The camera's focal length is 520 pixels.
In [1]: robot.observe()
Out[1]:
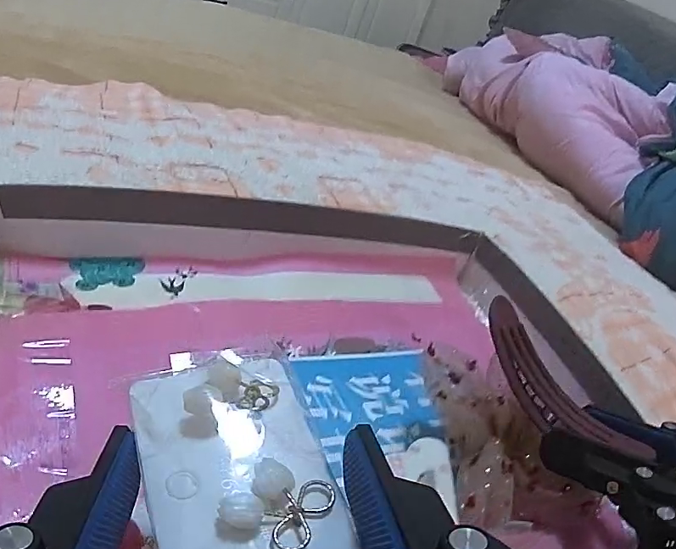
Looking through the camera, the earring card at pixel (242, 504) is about 9.8 cm away.
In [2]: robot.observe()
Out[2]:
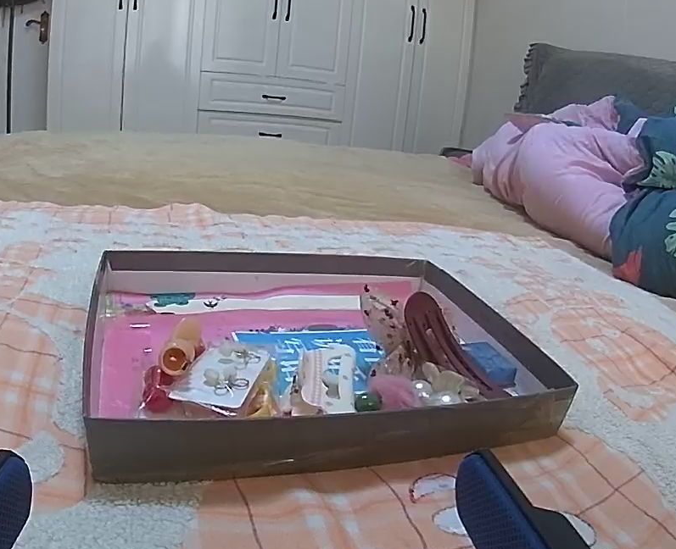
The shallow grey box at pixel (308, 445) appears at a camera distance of 24.8 cm.
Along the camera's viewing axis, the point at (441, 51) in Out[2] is 288.3 cm out.
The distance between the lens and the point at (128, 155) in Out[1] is 33.3 cm.
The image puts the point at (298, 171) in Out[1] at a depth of 39.7 cm.
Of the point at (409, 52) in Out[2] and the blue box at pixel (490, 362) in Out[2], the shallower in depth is the blue box at pixel (490, 362) in Out[2].
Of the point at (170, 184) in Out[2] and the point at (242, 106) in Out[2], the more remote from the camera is the point at (242, 106) in Out[2].
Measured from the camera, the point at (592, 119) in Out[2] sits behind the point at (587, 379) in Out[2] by 122.4 cm.
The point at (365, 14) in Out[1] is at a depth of 259.9 cm.
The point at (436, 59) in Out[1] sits 169.3 cm from the camera.
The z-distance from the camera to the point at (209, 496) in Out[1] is 9.9 cm.
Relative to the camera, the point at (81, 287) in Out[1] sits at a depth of 21.4 cm.
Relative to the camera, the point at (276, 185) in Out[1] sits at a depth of 36.8 cm.
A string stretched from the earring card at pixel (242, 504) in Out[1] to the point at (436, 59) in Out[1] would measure 182.0 cm.
